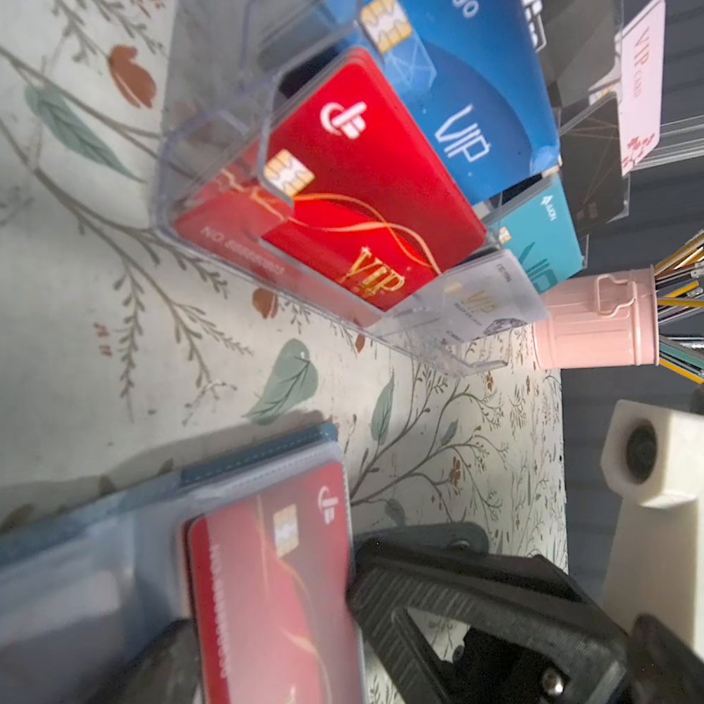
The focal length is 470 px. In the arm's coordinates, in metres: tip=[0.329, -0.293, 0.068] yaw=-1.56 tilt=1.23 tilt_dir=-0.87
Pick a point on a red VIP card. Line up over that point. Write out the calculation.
Red VIP card: pixel (268, 550)
Spot straight below the gripper: (248, 620)
Offset right in the picture ~ 0.005 m
Offset up in the picture ~ 0.014 m
Picture right, in the arm's axes = (cos(yaw), sin(yaw)) = (cos(-1.56), sin(-1.56)) = (0.011, -1.000)
Picture up, in the arm's axes = (-sin(yaw), cos(yaw)) = (1.000, 0.011)
Move = offset right * picture right + offset up * picture up = 0.005 * (0.011, -1.000) + 0.014 * (1.000, 0.011) = (0.014, -0.005) m
Target = tip + move = (0.329, -0.293) + (0.014, -0.005) = (0.343, -0.298) m
Length of the move = sqrt(0.014**2 + (-0.005)**2) = 0.015 m
Lined up before the move (within 0.02 m)? 0.015 < 0.02, so yes
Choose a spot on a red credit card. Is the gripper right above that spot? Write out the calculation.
Red credit card: pixel (380, 226)
Spot straight below the gripper: (248, 620)
Offset right in the picture ~ 0.021 m
Offset up in the picture ~ 0.097 m
Picture right, in the arm's axes = (cos(yaw), sin(yaw)) = (cos(-1.56), sin(-1.56)) = (0.011, -1.000)
Picture up, in the arm's axes = (-sin(yaw), cos(yaw)) = (1.000, 0.011)
Move = offset right * picture right + offset up * picture up = 0.021 * (0.011, -1.000) + 0.097 * (1.000, 0.011) = (0.097, -0.020) m
Target = tip + move = (0.329, -0.293) + (0.097, -0.020) = (0.426, -0.313) m
Length of the move = sqrt(0.097**2 + (-0.020)**2) = 0.099 m
Lined up (within 0.02 m)? 0.099 >= 0.02, so no
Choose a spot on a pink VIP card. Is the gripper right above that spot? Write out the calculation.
Pink VIP card: pixel (642, 36)
Spot straight below the gripper: (248, 620)
Offset right in the picture ~ 0.085 m
Offset up in the picture ~ 0.182 m
Picture right, in the arm's axes = (cos(yaw), sin(yaw)) = (cos(-1.56), sin(-1.56)) = (0.011, -1.000)
Picture up, in the arm's axes = (-sin(yaw), cos(yaw)) = (1.000, 0.011)
Move = offset right * picture right + offset up * picture up = 0.085 * (0.011, -1.000) + 0.182 * (1.000, 0.011) = (0.183, -0.083) m
Target = tip + move = (0.329, -0.293) + (0.183, -0.083) = (0.512, -0.376) m
Length of the move = sqrt(0.183**2 + (-0.083)**2) = 0.201 m
Lined up (within 0.02 m)? 0.201 >= 0.02, so no
